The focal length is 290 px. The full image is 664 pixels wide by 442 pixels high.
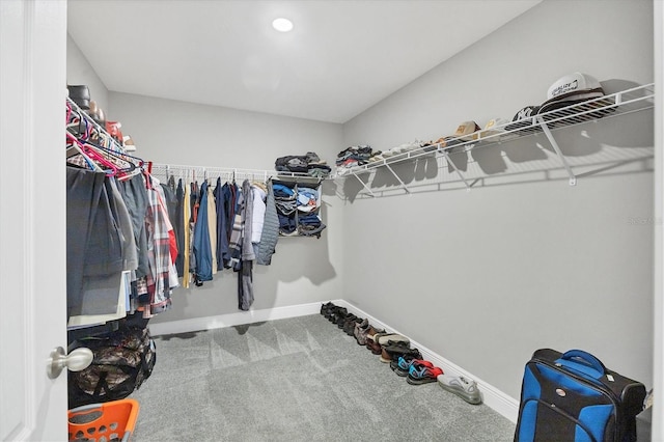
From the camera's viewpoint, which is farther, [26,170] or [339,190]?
[339,190]

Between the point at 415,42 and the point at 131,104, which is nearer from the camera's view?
the point at 415,42

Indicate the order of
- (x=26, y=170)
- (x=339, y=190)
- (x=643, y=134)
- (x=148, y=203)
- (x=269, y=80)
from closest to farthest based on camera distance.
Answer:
1. (x=26, y=170)
2. (x=643, y=134)
3. (x=148, y=203)
4. (x=269, y=80)
5. (x=339, y=190)

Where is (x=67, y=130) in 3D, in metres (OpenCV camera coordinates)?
(-1.26, -0.43, 1.39)

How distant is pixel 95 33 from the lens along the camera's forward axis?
6.53 feet

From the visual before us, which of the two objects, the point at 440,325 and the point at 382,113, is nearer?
the point at 440,325

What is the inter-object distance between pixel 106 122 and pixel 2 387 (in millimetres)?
2150

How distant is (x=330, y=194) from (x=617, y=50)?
113 inches

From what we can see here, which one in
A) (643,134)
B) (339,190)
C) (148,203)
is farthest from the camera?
(339,190)

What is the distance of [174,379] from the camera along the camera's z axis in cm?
224

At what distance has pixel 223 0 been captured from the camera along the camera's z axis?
1693 millimetres

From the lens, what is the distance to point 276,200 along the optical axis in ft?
10.7

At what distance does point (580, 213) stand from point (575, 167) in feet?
0.80

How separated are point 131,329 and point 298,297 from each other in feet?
6.04

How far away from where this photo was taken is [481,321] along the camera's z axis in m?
2.01

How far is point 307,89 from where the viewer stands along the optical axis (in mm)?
2887

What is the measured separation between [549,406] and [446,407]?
2.76 feet

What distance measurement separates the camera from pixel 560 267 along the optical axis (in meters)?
1.59

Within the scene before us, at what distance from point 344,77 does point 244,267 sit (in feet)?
7.08

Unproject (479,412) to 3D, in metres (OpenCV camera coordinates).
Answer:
(0.96, 1.24, 1.88)

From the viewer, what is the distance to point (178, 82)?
271 cm

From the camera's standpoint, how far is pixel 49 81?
0.59m

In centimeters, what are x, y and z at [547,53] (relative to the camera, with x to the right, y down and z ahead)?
(123, -96, 166)
